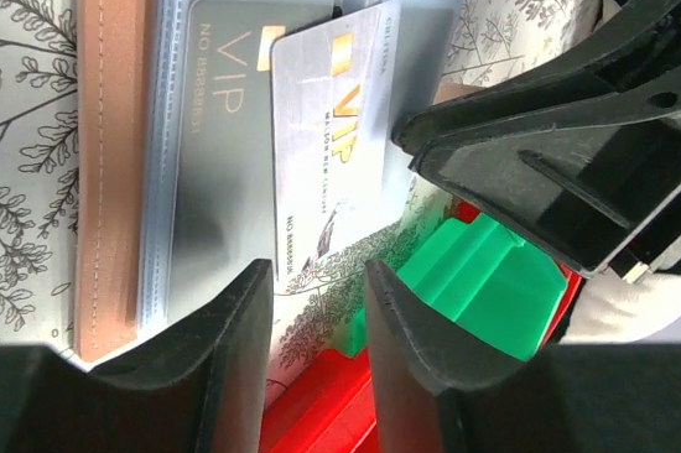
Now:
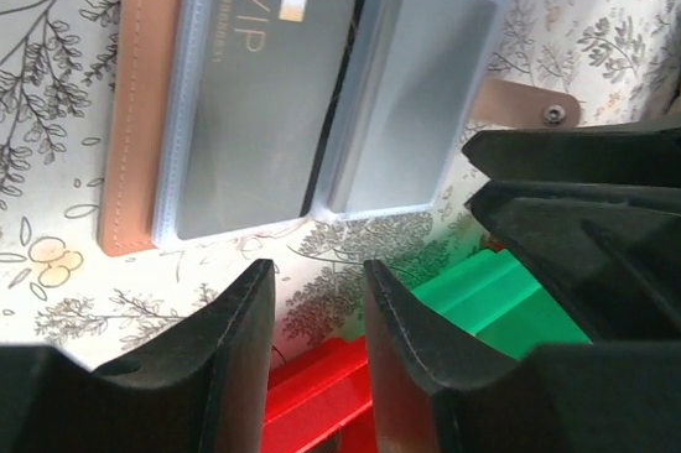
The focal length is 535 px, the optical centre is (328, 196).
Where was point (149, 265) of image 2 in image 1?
hidden
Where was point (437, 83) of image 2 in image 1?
[403, 105]
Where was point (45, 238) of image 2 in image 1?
hidden
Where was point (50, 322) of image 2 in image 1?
out of view
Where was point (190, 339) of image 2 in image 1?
on the gripper
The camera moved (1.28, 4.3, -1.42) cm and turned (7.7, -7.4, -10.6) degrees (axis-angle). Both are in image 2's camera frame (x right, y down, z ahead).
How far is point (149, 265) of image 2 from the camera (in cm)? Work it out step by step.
Match in image 1: hidden, so can't triangulate
Estimated depth ≈ 17.5 cm
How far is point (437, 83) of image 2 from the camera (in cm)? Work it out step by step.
Match in image 1: (403, 105)
Lens distortion: small
Corrected for the turn = (403, 105) rotated by (-7.7, 7.4, 10.6) degrees = (483, 198)
Disparity in y = 198 - 83 = 115 px
Pixels from centre = 198 - 196 = 2 px
Depth = (focal length * move down - pixels from centre * move ahead) / disparity = (535 * 4.3 - 2 * (-1.42)) / 115 = (2300.5 - (-2.84)) / 115 = 2303.34 / 115 = 20.0 cm
